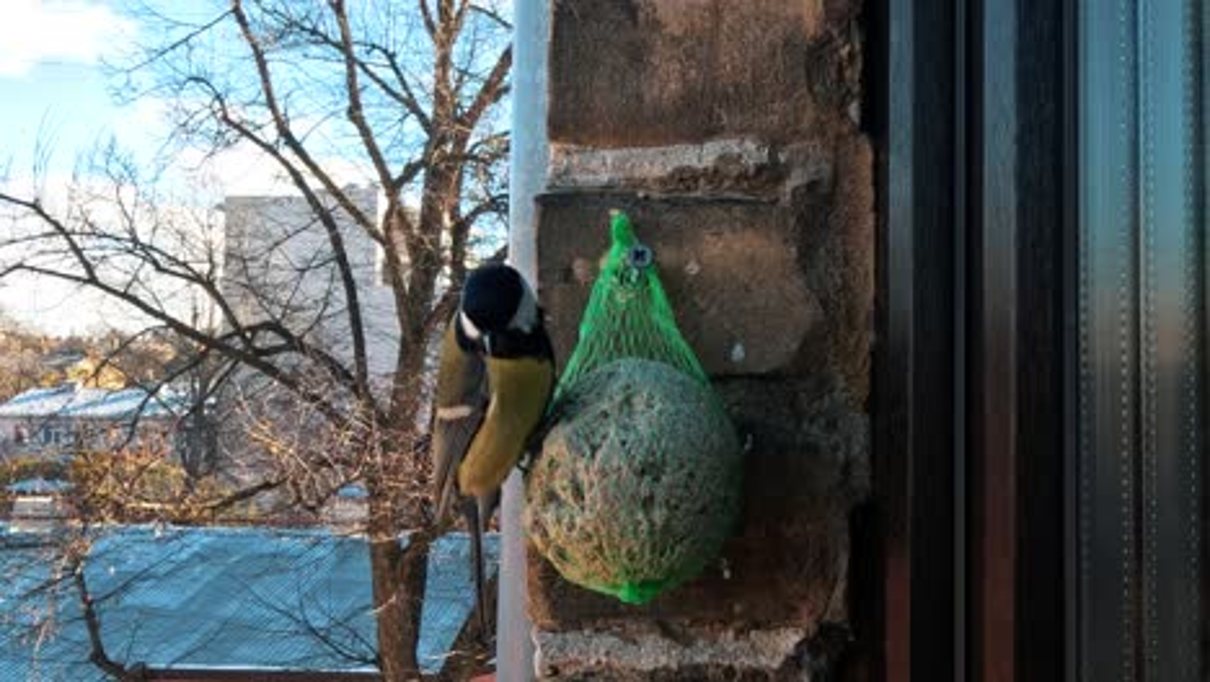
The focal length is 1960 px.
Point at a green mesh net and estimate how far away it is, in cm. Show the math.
Pixel: (634, 445)
Edge pixels: (619, 213), (634, 600)
Span in the image = sqrt((634 - 619)^2 + (600 - 213)^2) = 387 px
Real span: about 12.9 cm
Depth = focal length * real span / span in the image = 1960 * 12.9 / 387 = 65.3 cm
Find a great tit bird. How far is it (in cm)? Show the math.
Pixel: (487, 399)
Edge pixels: (484, 636), (505, 267)
Span in the image = sqrt((505 - 484)^2 + (636 - 267)^2) = 370 px
Real span: about 13.6 cm
Depth = focal length * real span / span in the image = 1960 * 13.6 / 370 = 72.0 cm
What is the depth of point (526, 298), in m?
0.708
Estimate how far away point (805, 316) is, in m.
0.698
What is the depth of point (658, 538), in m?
0.639
